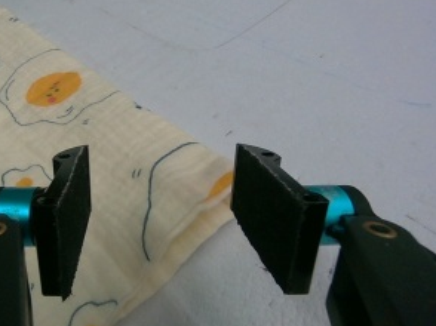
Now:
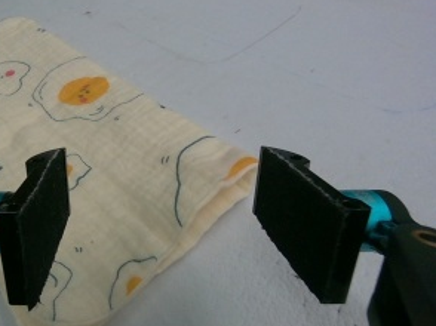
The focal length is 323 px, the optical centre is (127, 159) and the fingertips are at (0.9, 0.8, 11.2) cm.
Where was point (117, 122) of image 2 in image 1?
[86, 126]
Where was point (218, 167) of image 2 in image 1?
[197, 184]
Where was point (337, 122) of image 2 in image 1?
[350, 119]
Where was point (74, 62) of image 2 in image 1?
[46, 56]
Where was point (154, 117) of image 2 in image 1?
[128, 120]
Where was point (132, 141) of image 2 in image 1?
[102, 149]
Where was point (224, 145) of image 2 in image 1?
[208, 155]
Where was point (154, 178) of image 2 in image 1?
[124, 196]
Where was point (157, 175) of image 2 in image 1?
[127, 193]
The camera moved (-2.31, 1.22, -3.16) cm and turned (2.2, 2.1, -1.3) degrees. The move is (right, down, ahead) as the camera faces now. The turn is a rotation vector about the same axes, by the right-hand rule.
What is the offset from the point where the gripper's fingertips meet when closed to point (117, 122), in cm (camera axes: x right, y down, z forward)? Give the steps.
Same point in image 1: (86, 126)
Lens distortion: small
With the camera's turn undone = (86, 126) rotated by (-2.2, -2.1, 1.3) degrees = (75, 137)
Disparity in x = 75 - 117 = -42 px
Pixels from centre = 75 - 127 = -52 px
Depth = (focal length * move right - pixels from centre * move ahead) / disparity = (323 * (-2.31) - (-52) * (-3.16)) / (-42) = (-746.13 - 164.32) / (-42) = -910.45 / (-42) = 21.7 cm
Right of the camera = (x - centre x) * depth / focal length = (117 - 127) * 21.7 / 323 = -0.7 cm
Down from the camera = (y - centre y) * depth / focal length = (122 - 159) * 21.7 / 323 = -2.5 cm
Offset = (right, down, depth) - fingertips = (-0.7, -2.5, 21.7) - (0.9, 0.8, 11.2) = (-1.6, -3.3, 10.5) cm
If I closed now, would that point be between the fingertips? no
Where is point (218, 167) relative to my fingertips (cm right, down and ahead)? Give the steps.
Same point in image 1: (197, 184)
Lens distortion: small
With the camera's turn undone = (197, 184) rotated by (-2.2, -2.1, 1.3) degrees = (184, 198)
Disparity in x = 184 - 218 = -34 px
Pixels from centre = 184 - 127 = 57 px
Depth = (focal length * move right - pixels from centre * move ahead) / disparity = (323 * (-2.31) - 57 * (-3.16)) / (-34) = (-746.13 - (-180.12)) / (-34) = -566.01 / (-34) = 16.6 cm
Right of the camera = (x - centre x) * depth / focal length = (218 - 127) * 16.6 / 323 = 4.7 cm
Down from the camera = (y - centre y) * depth / focal length = (167 - 159) * 16.6 / 323 = 0.4 cm
Offset = (right, down, depth) - fingertips = (4.7, 0.4, 16.6) - (0.9, 0.8, 11.2) = (3.8, -0.4, 5.4) cm
If I closed now, would that point be between the fingertips? no
